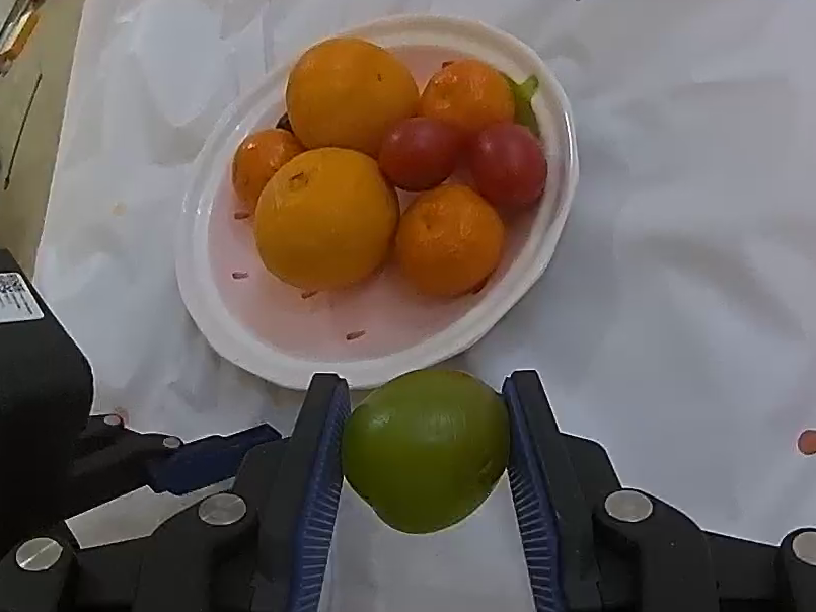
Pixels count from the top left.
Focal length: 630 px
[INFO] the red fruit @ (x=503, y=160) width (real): 3.0 cm.
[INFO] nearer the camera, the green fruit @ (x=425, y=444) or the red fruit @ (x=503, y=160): The green fruit.
